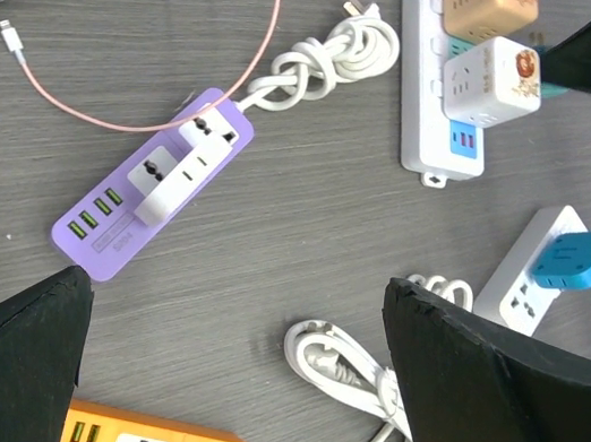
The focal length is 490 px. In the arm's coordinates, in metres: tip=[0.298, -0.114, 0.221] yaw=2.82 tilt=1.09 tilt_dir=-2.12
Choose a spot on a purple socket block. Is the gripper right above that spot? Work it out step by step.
Purple socket block: at (101, 252)
Spot straight below the gripper: (119, 296)
Gap right in the image ≈ -0.017 m
Gap up in the image ≈ 0.026 m
Image right, in the arm's axes = (cos(yaw), sin(yaw)) = (cos(2.82), sin(2.82)) = (-0.949, 0.316)
Image up, in the arm's axes = (-sin(yaw), cos(yaw)) = (-0.316, -0.949)
Move = gap right · image right + gap up · image up = -0.017 · (-0.949, 0.316) + 0.026 · (-0.316, -0.949) = (0.008, -0.030) m
Goal = tip + move = (0.298, -0.114) + (0.008, -0.030) = (0.306, -0.144) m
Length of the move = √(0.008² + (-0.030)²) = 0.031 m
Lined up (within 0.02 m)? 0.031 ≥ 0.02, so no
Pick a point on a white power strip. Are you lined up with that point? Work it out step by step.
White power strip: at (512, 301)
Spot straight below the gripper: (119, 296)
Gap right in the image ≈ 0.357 m
Gap up in the image ≈ -0.001 m
Image right, in the arm's axes = (cos(yaw), sin(yaw)) = (cos(2.82), sin(2.82)) = (-0.949, 0.316)
Image up, in the arm's axes = (-sin(yaw), cos(yaw)) = (-0.316, -0.949)
Move = gap right · image right + gap up · image up = 0.357 · (-0.949, 0.316) + (-0.001) · (-0.316, -0.949) = (-0.338, 0.114) m
Goal = tip + move = (0.298, -0.114) + (-0.338, 0.114) = (-0.040, 0.000) m
Length of the move = √((-0.338)² + 0.114²) = 0.357 m
Lined up (within 0.02 m)? 0.357 ≥ 0.02, so no
